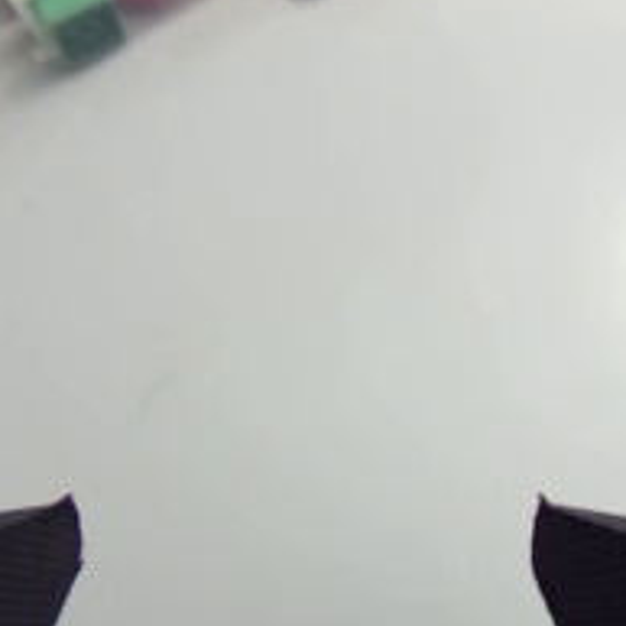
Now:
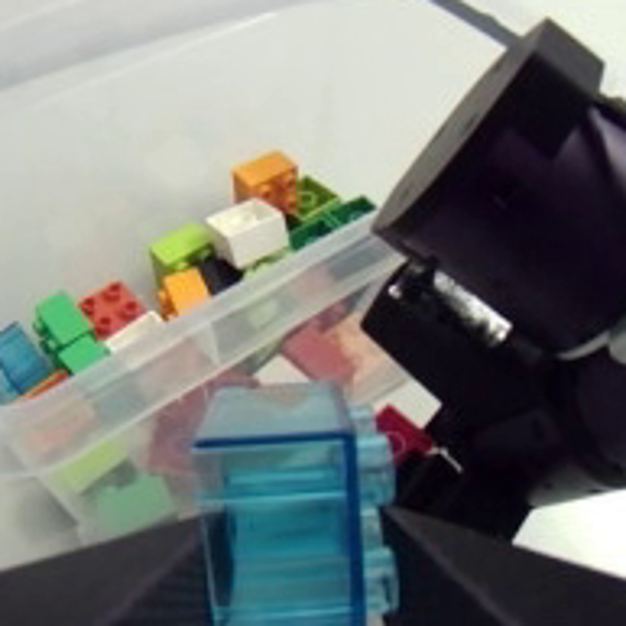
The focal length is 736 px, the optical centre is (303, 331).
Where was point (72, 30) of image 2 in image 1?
out of view
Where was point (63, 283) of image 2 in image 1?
out of view
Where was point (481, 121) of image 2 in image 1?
out of view
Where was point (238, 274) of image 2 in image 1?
out of view
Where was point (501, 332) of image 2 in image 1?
out of view
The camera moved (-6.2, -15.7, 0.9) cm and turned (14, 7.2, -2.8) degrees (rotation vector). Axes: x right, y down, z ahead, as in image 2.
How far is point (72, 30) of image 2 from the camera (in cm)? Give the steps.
Same point in image 1: out of view, so can't triangulate
Depth ≈ 28.9 cm
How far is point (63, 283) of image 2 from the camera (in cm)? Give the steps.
Same point in image 1: out of view, so can't triangulate
Depth ≈ 37.5 cm
